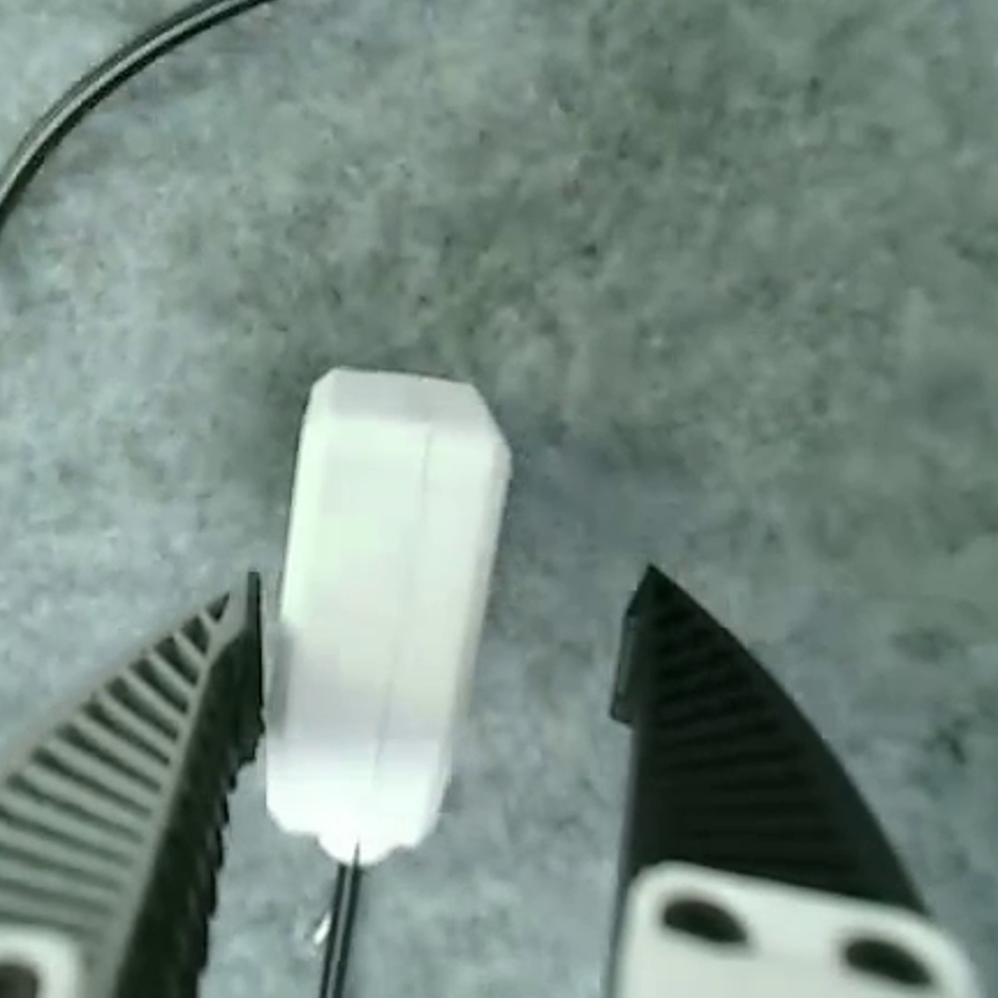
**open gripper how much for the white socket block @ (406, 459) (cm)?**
2.3 cm.

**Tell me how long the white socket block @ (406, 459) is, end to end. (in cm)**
5.9 cm.

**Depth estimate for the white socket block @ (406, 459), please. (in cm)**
11.1 cm.

